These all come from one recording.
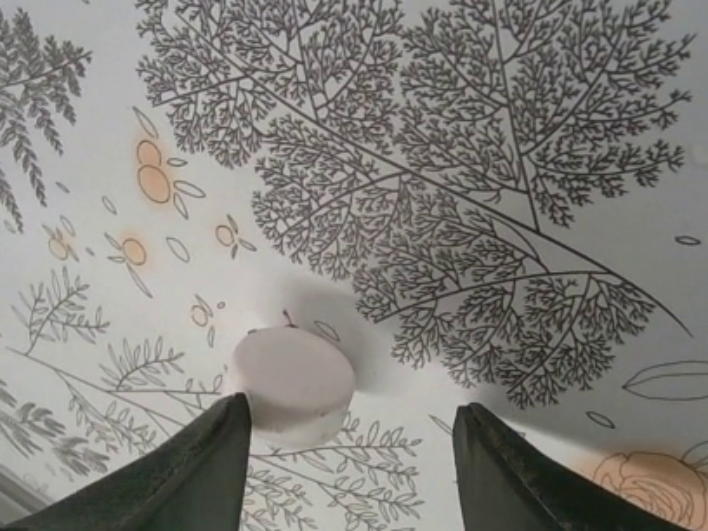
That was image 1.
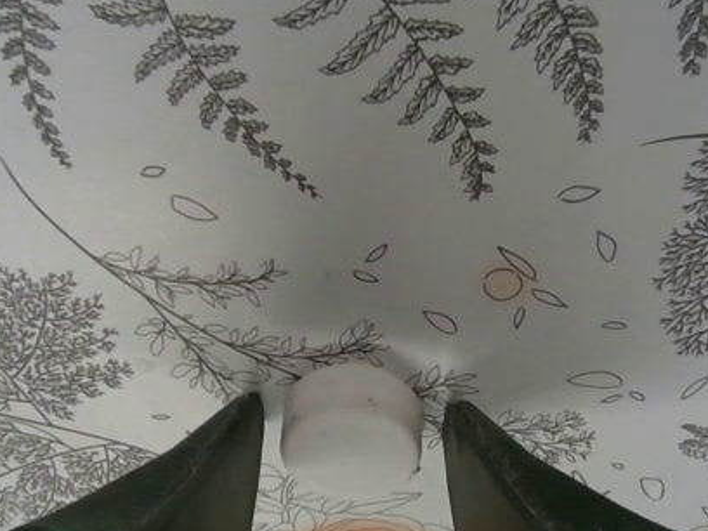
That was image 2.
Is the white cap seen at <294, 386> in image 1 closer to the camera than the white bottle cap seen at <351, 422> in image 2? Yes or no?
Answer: No.
